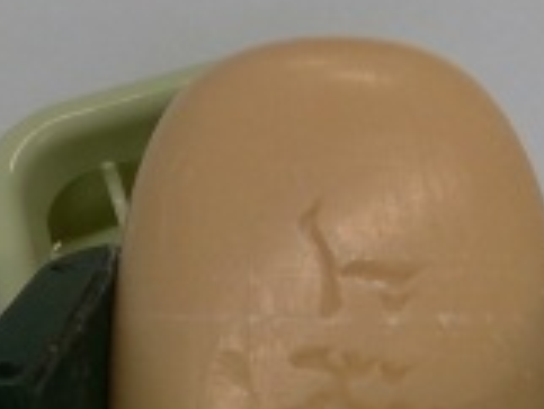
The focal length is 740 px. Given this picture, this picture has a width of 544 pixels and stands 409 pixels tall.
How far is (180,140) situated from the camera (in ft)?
0.276

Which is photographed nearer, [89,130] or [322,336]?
[322,336]

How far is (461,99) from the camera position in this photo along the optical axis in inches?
3.43

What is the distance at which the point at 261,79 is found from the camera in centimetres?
8.7

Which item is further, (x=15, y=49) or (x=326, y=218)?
(x=15, y=49)

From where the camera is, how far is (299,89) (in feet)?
0.280

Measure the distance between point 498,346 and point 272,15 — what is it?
13.9 cm

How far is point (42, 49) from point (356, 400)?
14.8 centimetres

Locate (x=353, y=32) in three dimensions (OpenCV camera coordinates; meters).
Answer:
(0.021, -0.044, 0.192)

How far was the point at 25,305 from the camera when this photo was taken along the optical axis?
0.080m

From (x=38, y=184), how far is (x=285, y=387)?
3.29 inches

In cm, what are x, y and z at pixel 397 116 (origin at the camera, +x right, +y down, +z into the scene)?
(1.4, -1.0, 8.4)

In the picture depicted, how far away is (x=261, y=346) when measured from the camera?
71 mm

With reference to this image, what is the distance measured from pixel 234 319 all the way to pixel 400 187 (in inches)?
0.89

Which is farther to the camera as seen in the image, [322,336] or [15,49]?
[15,49]

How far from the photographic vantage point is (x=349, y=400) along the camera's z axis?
6.8cm

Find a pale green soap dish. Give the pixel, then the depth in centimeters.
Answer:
(32, 180), 13.5 centimeters

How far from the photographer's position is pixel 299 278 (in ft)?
0.241
